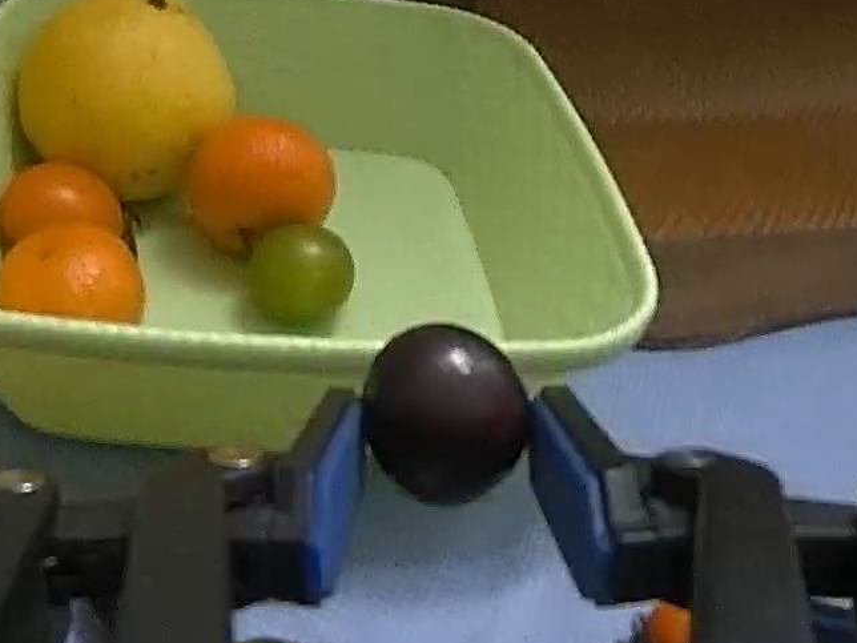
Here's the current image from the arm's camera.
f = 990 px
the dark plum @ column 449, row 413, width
Edge to edge, the dark plum @ column 449, row 413 spans 1.0 inches.
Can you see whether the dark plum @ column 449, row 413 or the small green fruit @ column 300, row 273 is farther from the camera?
Between the small green fruit @ column 300, row 273 and the dark plum @ column 449, row 413, the one that lies farther from the camera is the small green fruit.
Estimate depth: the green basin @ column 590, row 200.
The green basin @ column 590, row 200 sits 10.3 inches from the camera.
